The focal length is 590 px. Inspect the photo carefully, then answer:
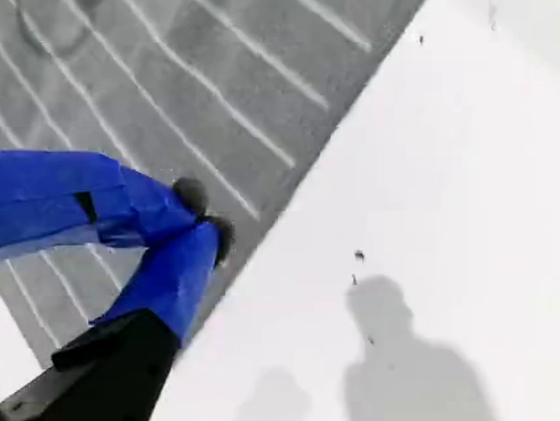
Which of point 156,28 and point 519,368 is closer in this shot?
point 519,368

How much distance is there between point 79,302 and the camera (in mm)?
304

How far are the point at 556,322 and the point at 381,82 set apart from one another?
0.092m

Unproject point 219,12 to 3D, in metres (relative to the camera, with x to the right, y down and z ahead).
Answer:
(-0.025, -0.082, 0.242)

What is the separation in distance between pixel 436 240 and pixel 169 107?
0.134 meters

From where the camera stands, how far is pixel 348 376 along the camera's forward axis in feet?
0.715

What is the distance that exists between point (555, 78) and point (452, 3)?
0.129ft

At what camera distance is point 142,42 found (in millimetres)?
271

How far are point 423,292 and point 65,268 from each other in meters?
0.194

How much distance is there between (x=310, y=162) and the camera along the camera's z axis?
224 millimetres

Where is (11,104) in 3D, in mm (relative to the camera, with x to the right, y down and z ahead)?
(-156, -61, 340)

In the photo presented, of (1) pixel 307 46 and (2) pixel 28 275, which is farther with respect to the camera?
(2) pixel 28 275

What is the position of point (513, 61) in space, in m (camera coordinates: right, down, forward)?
(0.070, -0.045, 0.178)

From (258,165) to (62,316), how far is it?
14.8cm

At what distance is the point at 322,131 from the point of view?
22.1 centimetres

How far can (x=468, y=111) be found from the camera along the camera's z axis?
18.8 centimetres

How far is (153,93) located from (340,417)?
159 millimetres

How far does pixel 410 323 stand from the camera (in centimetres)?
20.5

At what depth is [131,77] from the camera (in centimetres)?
27.8

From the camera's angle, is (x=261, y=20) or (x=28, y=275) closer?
(x=261, y=20)

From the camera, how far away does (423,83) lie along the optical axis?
195 millimetres
